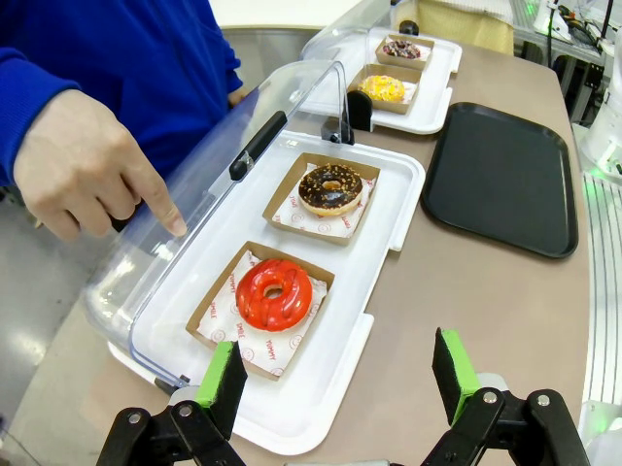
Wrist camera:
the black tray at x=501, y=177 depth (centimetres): 53.4
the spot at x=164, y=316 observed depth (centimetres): 43.9
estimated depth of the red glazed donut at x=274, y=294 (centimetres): 42.2
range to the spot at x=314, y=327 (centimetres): 41.0
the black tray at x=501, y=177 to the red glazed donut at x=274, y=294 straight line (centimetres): 42.1
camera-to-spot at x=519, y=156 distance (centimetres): 56.3
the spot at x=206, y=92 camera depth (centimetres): 55.1
